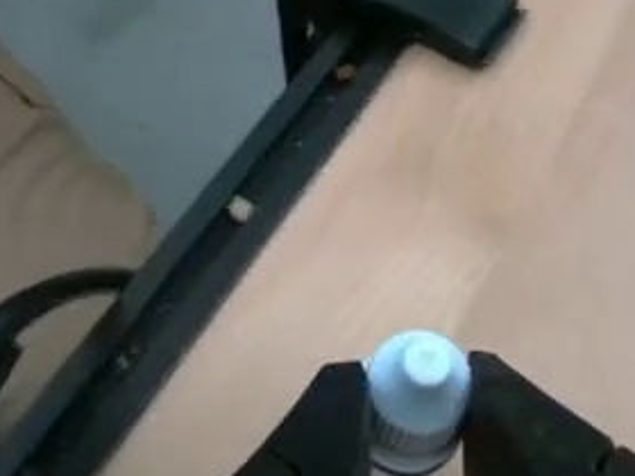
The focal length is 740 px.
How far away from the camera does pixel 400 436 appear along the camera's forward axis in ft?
0.316

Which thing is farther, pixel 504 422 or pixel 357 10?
pixel 357 10

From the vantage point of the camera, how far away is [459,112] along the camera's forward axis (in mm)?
174

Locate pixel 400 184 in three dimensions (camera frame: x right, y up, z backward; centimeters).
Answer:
(1.8, 1.2, -16.4)

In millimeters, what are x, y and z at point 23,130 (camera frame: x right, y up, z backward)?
(-186, 68, -477)

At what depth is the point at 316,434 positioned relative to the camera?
79 millimetres

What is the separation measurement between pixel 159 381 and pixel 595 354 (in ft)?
0.278

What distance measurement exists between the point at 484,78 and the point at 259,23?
1.070m

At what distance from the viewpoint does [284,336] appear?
0.146m

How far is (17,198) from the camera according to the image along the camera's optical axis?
450 millimetres

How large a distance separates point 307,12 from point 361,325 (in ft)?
0.303

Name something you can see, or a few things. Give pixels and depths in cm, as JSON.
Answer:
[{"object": "black frame rail", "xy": [295, 143], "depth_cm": 17.5}, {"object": "small food coloring bottle", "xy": [418, 386], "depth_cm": 9.2}]

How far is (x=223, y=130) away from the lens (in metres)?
1.091

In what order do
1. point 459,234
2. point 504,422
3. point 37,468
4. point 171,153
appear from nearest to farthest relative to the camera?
1. point 504,422
2. point 37,468
3. point 459,234
4. point 171,153

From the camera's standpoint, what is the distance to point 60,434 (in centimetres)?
13.9

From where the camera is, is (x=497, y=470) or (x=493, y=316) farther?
(x=493, y=316)

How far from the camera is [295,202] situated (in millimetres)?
164

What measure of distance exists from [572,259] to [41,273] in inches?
13.98
